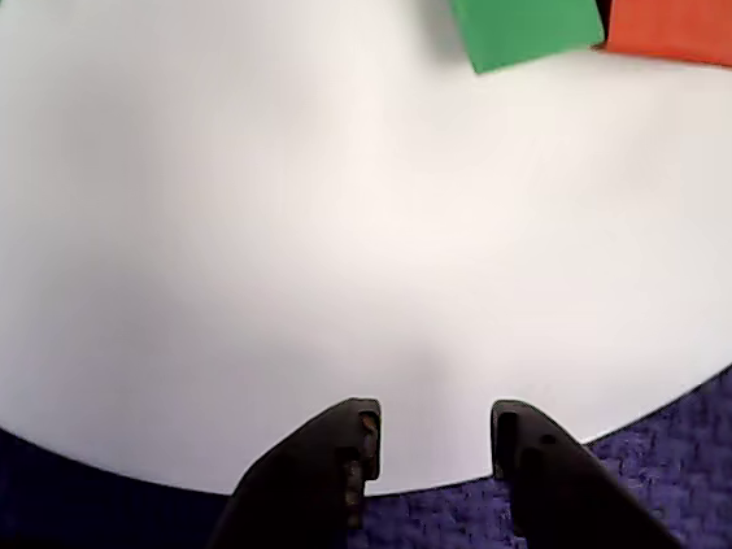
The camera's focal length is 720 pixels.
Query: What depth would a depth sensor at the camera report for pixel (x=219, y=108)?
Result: about 0.135m
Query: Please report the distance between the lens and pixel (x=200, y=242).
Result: about 0.143m
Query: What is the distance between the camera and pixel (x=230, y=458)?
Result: about 0.155m
